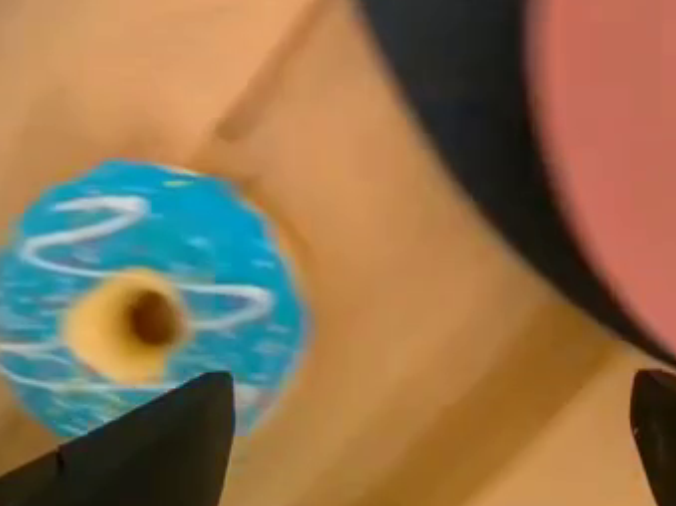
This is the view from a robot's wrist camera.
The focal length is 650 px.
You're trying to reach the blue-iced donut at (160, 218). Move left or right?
left
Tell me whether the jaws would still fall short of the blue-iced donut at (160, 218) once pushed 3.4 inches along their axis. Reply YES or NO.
NO
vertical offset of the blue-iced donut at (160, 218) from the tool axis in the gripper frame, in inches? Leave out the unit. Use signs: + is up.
+0.7
